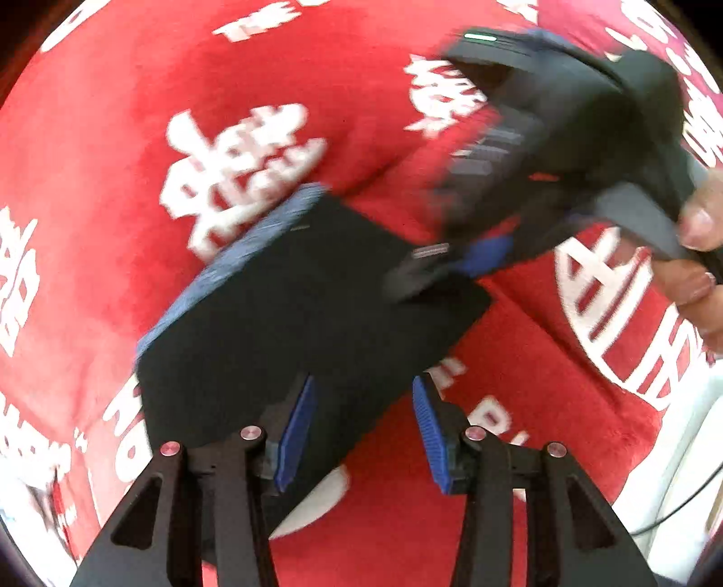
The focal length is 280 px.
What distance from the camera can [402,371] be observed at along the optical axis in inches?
5.63

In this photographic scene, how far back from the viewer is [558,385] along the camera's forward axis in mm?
172

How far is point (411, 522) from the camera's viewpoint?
5.87 inches

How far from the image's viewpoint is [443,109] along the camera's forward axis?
12.07 inches

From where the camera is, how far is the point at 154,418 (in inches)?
5.90

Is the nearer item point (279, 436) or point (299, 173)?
point (279, 436)

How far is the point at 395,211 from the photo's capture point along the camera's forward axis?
30.9 centimetres

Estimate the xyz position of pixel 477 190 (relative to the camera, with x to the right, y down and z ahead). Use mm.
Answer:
(31, -32, 67)

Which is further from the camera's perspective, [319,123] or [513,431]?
[319,123]

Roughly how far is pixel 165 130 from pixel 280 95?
0.439ft

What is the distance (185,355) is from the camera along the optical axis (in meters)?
0.17

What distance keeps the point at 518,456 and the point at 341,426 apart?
0.10 meters

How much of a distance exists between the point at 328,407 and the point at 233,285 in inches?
4.34

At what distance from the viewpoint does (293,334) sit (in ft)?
0.52

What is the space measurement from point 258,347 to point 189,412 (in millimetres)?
69

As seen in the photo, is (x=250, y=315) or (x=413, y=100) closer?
(x=250, y=315)

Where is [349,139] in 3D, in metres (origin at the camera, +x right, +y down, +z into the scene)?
(-0.016, -0.199, 0.290)

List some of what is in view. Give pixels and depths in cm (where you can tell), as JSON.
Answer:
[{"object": "red blanket", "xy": [113, 180]}, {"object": "dark pants", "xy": [289, 316], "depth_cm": 16.5}]
